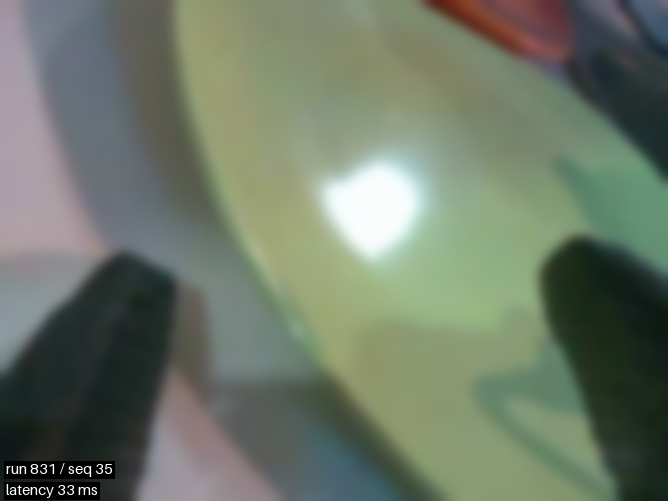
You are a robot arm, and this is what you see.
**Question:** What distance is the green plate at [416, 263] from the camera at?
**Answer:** The distance between the lens and the green plate at [416, 263] is 159 mm.

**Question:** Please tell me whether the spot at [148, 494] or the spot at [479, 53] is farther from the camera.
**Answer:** Of the pair the spot at [148, 494] and the spot at [479, 53], the one farther out is the spot at [479, 53].

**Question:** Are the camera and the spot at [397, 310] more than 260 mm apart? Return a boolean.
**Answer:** False

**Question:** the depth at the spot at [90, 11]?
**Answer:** Along the camera's viewing axis, the spot at [90, 11] is 139 mm out.

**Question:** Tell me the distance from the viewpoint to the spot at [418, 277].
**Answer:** From the look of it, the spot at [418, 277] is 154 mm from the camera.

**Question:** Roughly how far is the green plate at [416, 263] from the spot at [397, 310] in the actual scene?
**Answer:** A string stretched from the green plate at [416, 263] to the spot at [397, 310] would measure 23 mm.

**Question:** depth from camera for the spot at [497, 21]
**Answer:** In this image, the depth of the spot at [497, 21] is roughly 292 mm.

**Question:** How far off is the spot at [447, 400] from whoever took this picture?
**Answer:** The image puts the spot at [447, 400] at a depth of 127 mm.

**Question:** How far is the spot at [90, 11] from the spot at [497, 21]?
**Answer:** A straight line from the spot at [90, 11] to the spot at [497, 21] would be 213 mm long.

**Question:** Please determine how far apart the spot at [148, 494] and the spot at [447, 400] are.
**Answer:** The straight-line distance between the spot at [148, 494] and the spot at [447, 400] is 64 mm.

